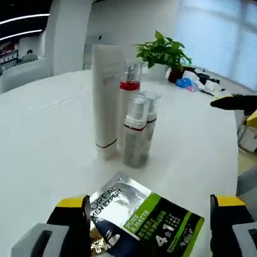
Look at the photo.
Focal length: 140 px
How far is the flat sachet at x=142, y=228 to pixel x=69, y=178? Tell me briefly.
The distance is about 13.5 cm.
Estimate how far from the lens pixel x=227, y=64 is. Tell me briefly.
Approximately 150.9 cm.
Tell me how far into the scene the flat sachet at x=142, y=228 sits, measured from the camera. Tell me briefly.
Approximately 13.6 cm.
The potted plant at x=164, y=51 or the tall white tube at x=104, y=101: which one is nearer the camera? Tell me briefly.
The tall white tube sits closer.
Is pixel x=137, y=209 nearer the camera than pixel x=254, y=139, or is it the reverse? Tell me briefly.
Pixel x=137, y=209 is closest.
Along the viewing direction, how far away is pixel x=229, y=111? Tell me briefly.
Approximately 59.5 cm.
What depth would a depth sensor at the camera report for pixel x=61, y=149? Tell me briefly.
Its depth is about 25.0 cm.
